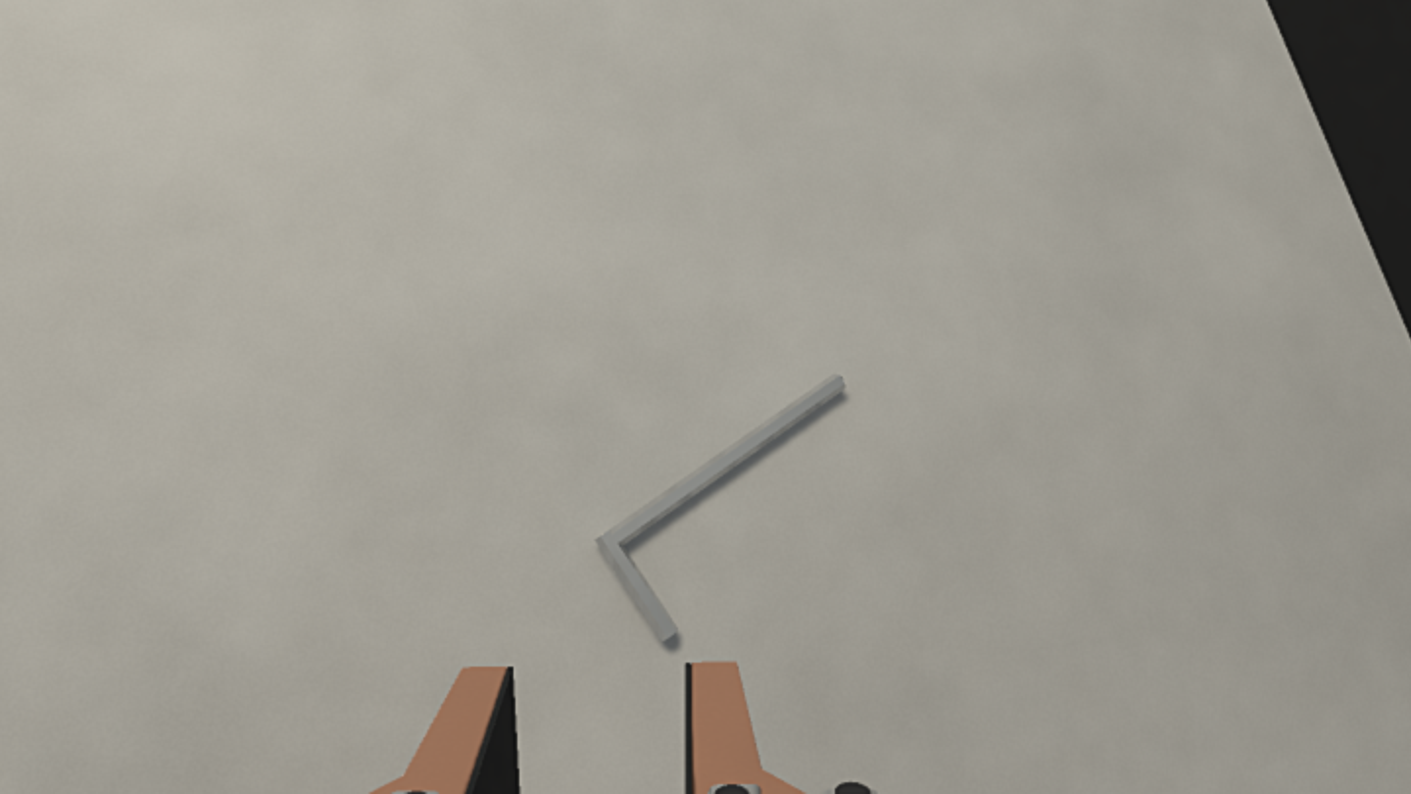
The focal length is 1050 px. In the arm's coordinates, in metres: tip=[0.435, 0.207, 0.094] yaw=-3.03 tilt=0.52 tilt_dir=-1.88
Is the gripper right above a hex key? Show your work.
Hex key: pixel (692, 487)
Going straight down, the gripper lands at: (545, 700)
Offset right in the image: about 0.037 m
Offset up in the image: about 0.053 m
Image right, in the arm's axes = (cos(yaw), sin(yaw)) = (cos(-3.03), sin(-3.03)) = (-0.994, -0.111)
Image up, in the arm's axes = (-sin(yaw), cos(yaw)) = (0.111, -0.994)
Move = offset right * image right + offset up * image up = 0.037 * (-0.994, -0.111) + 0.053 * (0.111, -0.994) = (-0.031, -0.057) m
New position = tip + move = (0.435, 0.207) + (-0.031, -0.057) = (0.404, 0.150) m
Length of the move = sqrt((-0.031)^2 + (-0.057)^2) = 0.065 m
Lined up (within 0.02 m)? 0.065 >= 0.02, so no
